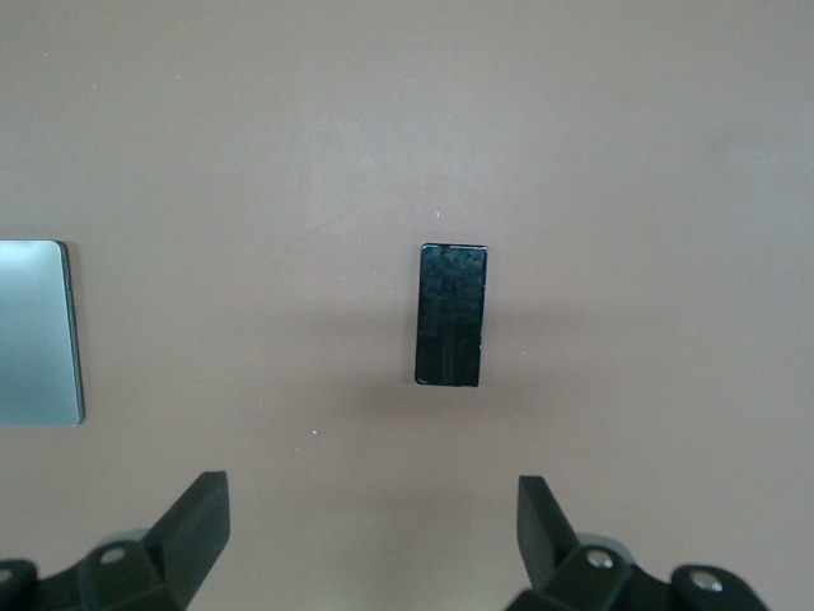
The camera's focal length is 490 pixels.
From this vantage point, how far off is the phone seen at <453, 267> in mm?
It's about 531 mm away.
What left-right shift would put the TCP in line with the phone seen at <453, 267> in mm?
Roughly 61 mm right for the phone seen at <453, 267>.
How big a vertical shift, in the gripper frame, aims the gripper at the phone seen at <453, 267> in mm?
Around 59 mm up, I think.
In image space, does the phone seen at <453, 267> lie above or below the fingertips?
In the picture, the phone seen at <453, 267> is above the fingertips.
